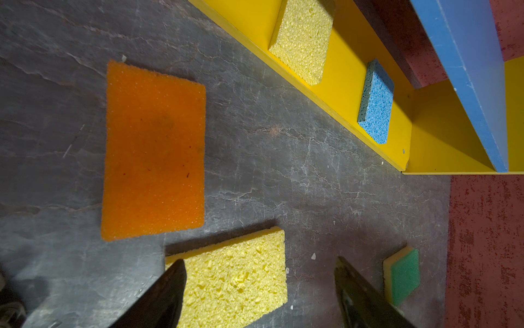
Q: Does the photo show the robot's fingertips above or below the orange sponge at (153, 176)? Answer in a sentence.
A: The robot's fingertips appear below the orange sponge at (153, 176) in the photo.
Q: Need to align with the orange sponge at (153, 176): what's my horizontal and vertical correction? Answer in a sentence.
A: Lining up the fingers on the orange sponge at (153, 176) means moving them 7.9 centimeters to the left and 1.7 centimeters up.
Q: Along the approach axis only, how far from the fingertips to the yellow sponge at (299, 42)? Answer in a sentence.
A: Along the tool axis, the yellow sponge at (299, 42) sits beyond the tool tip by 19.2 centimeters.
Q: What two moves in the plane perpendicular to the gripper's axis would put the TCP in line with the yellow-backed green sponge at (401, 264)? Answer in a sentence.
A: Move the gripper 27.1 centimeters to the right and 23.5 centimeters down.
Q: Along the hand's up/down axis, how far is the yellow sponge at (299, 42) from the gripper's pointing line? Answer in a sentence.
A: The tool-frame vertical offset from the gripper line to the yellow sponge at (299, 42) comes out to 10.8 centimeters up.
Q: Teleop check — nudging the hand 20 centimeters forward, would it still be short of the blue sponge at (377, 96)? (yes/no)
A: yes
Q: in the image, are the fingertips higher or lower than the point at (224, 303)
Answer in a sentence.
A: In the image, the fingertips appear higher than the point at (224, 303).
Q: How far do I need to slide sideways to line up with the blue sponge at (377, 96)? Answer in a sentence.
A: The sideways correction needed to align the end effector with the blue sponge at (377, 96) is 20.3 centimeters to the right.
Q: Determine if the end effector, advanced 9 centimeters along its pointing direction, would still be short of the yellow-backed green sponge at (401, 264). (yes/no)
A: yes
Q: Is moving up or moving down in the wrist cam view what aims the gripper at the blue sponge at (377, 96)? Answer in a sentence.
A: The gripper, to aim squarely at the blue sponge at (377, 96), must move in the image up.
